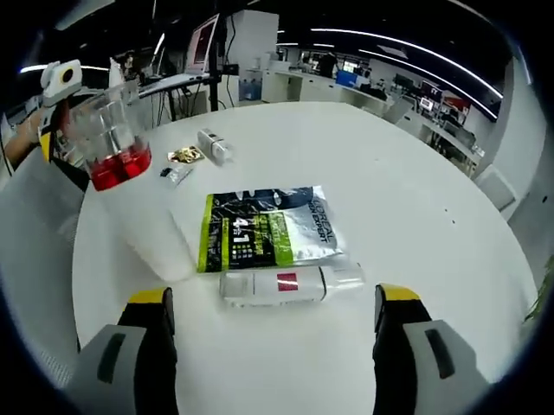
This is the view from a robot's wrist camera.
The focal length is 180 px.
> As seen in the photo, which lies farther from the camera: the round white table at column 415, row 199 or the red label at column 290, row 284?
round white table
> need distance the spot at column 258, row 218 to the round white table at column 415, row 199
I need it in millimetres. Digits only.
296
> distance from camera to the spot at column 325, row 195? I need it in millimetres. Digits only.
254
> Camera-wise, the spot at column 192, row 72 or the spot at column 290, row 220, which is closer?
spot at column 290, row 220
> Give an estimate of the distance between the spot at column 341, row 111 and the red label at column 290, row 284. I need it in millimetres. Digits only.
781
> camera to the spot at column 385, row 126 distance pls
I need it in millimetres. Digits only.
631
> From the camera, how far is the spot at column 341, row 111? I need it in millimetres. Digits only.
679
